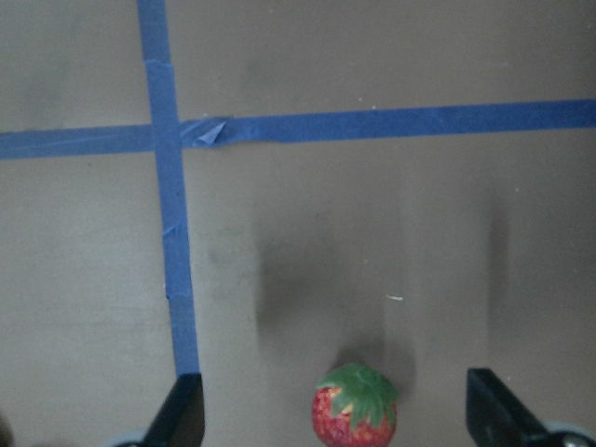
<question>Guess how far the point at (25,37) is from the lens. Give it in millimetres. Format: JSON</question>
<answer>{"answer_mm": 148}</answer>
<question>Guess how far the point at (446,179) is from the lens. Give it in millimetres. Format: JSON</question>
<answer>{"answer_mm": 151}</answer>
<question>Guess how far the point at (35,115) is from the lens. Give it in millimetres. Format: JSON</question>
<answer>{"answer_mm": 153}</answer>
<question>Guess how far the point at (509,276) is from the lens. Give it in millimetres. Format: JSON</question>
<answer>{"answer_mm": 156}</answer>
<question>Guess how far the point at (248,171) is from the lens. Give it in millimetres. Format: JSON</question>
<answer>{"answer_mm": 153}</answer>
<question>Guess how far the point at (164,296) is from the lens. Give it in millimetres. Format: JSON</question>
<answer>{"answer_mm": 163}</answer>
